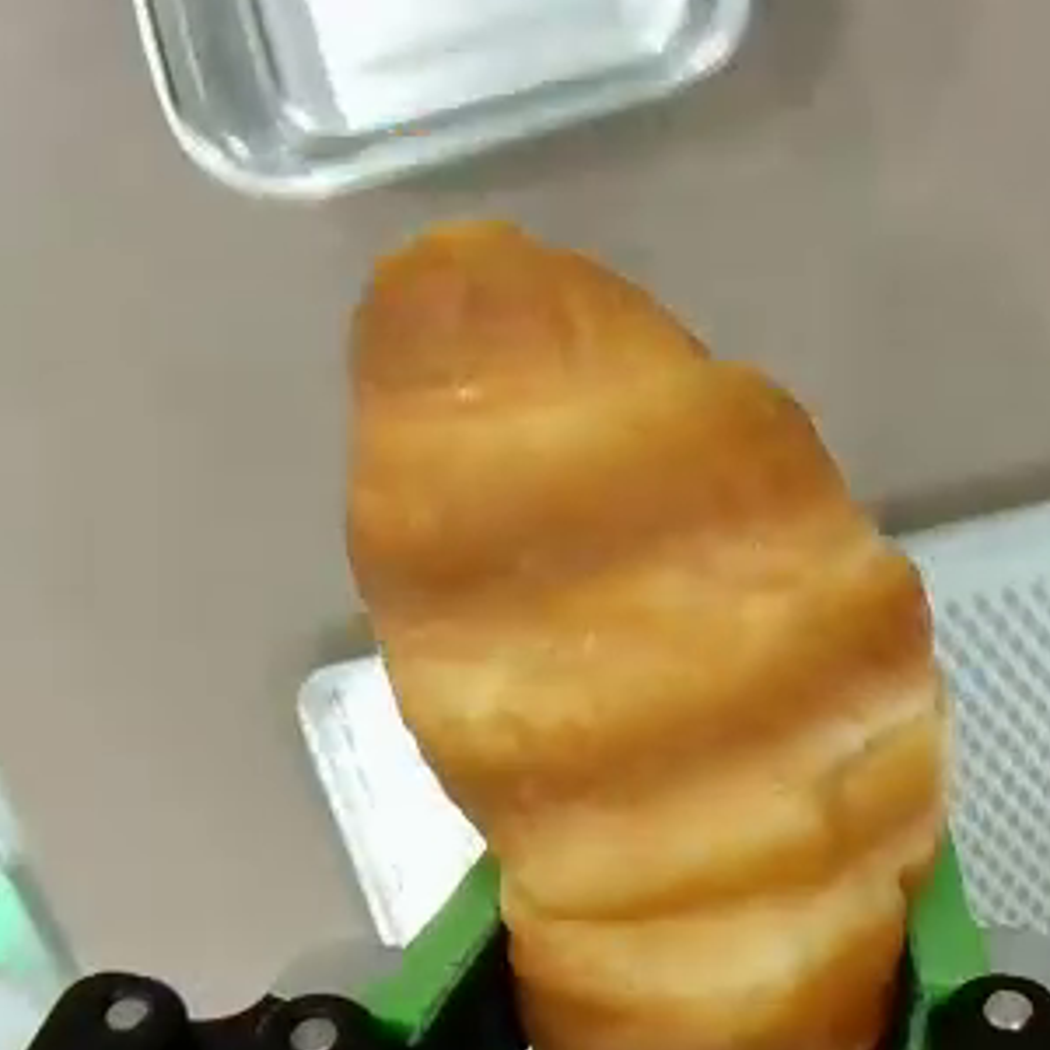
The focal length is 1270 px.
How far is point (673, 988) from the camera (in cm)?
10.7
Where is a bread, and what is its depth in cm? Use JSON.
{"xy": [659, 656], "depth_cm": 10.5}
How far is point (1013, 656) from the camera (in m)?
0.35
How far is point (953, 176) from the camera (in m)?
0.31
